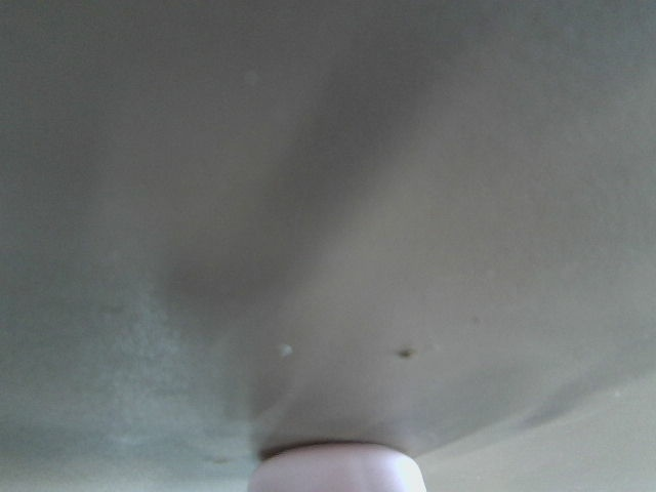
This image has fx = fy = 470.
Query: Looking at this photo, would you say pixel (185,175) is nearer to the camera than pixel (601,401)?
(A) Yes
(B) No
Result: (A)
Query: Taking 10 cm as the threshold, is pixel (444,234) beyond it from the camera?
(A) No
(B) Yes
Result: (A)
Query: What distance separates pixel (72,403) from the camera?
(A) 21.3 cm
(B) 15.2 cm
(C) 10.8 cm
(D) 29.8 cm
Result: (C)
Query: How far is pixel (10,398) from me, looking through this camera?
(A) 10.4 cm
(B) 17.3 cm
Result: (A)
Query: What's the distance to pixel (54,470) from the camera position?
(A) 15.7 cm
(B) 8.5 cm
(C) 28.9 cm
Result: (A)
Query: Tell me the distance from the viewpoint to pixel (426,452).
(A) 48.3 cm
(B) 27.8 cm
(C) 16.0 cm
Result: (C)
Query: Estimate how far pixel (185,175) lies from pixel (54,470) in the physical scene.
(A) 28.7 cm
(B) 53.9 cm
(C) 8.1 cm
(D) 15.2 cm
Result: (D)
